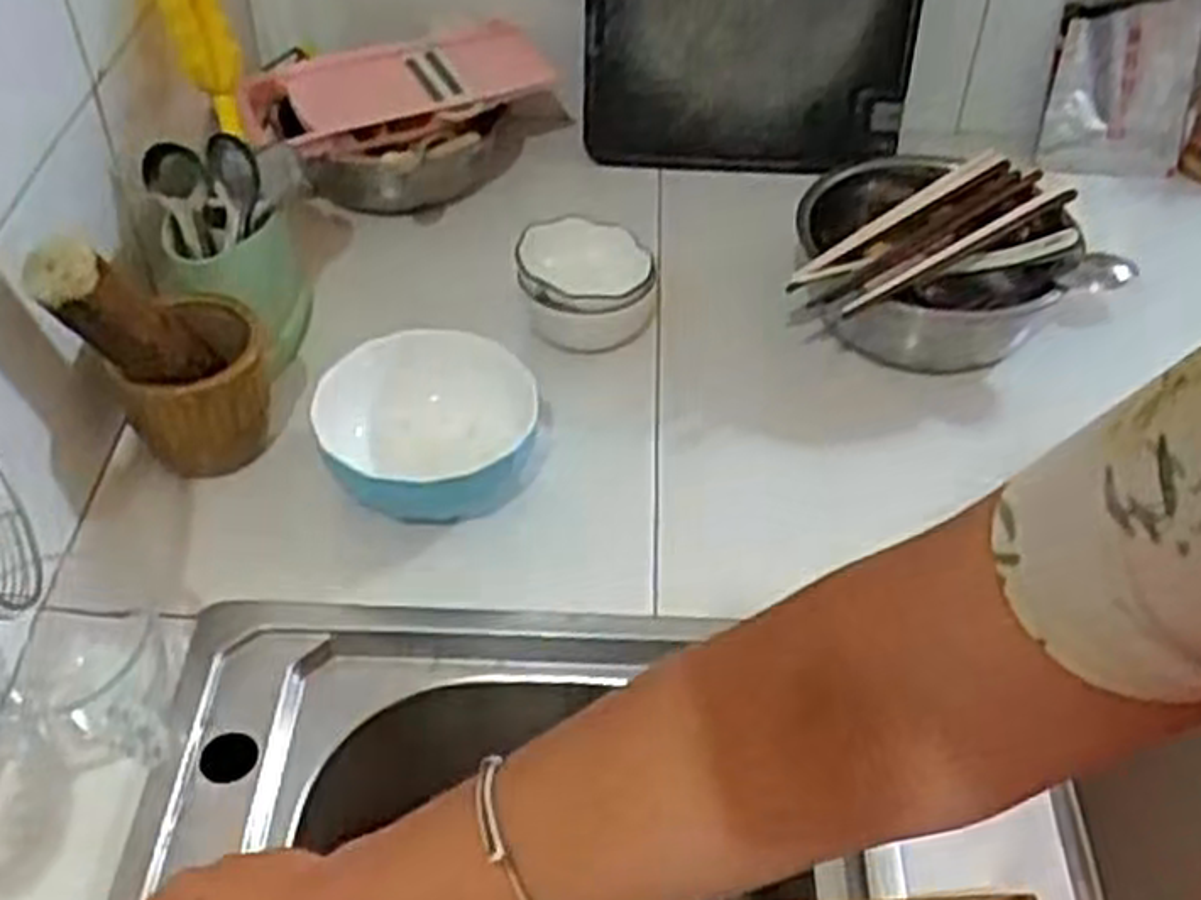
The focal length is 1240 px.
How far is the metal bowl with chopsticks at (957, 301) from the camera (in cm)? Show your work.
Edge pixels: (837, 169), (1109, 290)
Real size ≈ 21.7 cm
Apparent size = sqrt((1109 - 837)^2 + (290 - 169)^2) = 298 px
Depth = focal length * real size / apparent size = 1240 * 21.7 / 298 = 90.3 cm
